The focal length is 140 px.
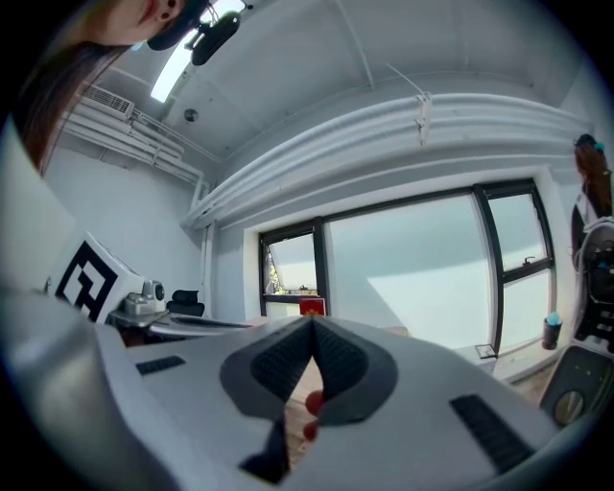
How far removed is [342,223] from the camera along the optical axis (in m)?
1.537

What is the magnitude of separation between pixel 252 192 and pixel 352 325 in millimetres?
1480

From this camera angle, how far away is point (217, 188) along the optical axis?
126.1cm

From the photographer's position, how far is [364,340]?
67 mm

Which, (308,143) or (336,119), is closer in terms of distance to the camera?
(336,119)

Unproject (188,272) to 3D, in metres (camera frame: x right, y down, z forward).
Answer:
(-1.822, 0.432, 1.751)

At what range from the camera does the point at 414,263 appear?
113.9 centimetres

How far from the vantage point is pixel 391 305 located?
1.181 meters

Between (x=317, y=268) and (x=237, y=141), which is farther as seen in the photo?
(x=237, y=141)

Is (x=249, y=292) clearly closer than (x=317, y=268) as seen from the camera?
No

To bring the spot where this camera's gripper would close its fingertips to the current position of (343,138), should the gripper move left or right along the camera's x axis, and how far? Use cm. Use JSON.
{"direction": "right", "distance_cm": 23.1}

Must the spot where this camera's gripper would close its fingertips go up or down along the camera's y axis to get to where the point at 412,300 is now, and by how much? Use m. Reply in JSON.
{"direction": "down", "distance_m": 0.461}

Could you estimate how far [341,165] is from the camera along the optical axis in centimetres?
106.9

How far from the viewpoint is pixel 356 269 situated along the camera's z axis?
4.575 ft

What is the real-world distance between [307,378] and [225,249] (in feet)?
6.481

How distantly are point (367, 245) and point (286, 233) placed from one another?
38.18 inches

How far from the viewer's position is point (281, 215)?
4.912ft

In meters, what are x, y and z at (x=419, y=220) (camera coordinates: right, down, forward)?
(1.021, -0.224, 1.161)

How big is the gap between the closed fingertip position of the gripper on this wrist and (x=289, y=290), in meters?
1.833

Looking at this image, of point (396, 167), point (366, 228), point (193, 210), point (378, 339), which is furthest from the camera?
point (193, 210)

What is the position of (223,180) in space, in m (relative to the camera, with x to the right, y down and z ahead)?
(-1.505, -1.083, 2.137)

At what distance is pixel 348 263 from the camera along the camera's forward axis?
56.70 inches

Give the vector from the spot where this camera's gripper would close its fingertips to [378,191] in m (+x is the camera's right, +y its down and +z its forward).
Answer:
(0.558, -0.483, 0.971)

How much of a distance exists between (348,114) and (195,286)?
2669mm

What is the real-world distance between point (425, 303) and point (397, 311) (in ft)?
0.865

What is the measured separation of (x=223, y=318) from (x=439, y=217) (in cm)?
288.8

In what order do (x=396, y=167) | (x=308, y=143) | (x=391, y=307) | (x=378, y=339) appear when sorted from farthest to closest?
1. (x=391, y=307)
2. (x=396, y=167)
3. (x=308, y=143)
4. (x=378, y=339)
